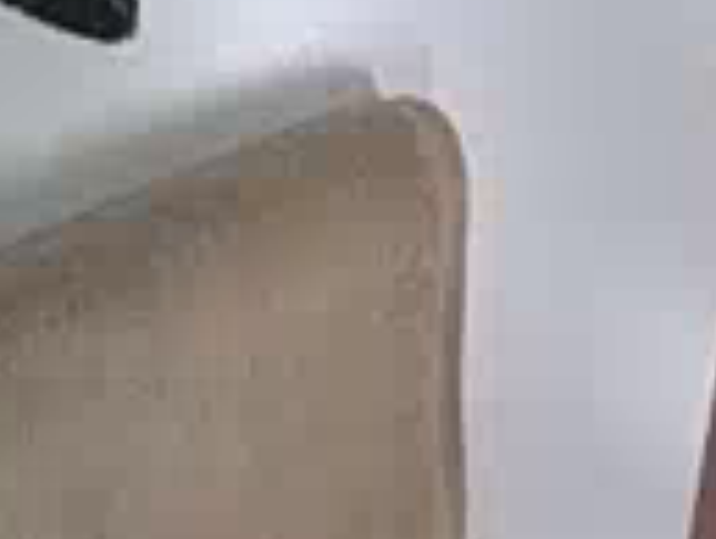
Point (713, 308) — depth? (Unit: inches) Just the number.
23.4
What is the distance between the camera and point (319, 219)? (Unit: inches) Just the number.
13.2
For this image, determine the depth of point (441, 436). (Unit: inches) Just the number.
16.3
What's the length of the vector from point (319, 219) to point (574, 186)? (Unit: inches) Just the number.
5.8
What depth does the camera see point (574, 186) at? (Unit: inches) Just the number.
17.7
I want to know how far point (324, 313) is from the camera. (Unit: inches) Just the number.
13.9
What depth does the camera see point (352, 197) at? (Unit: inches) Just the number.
13.4
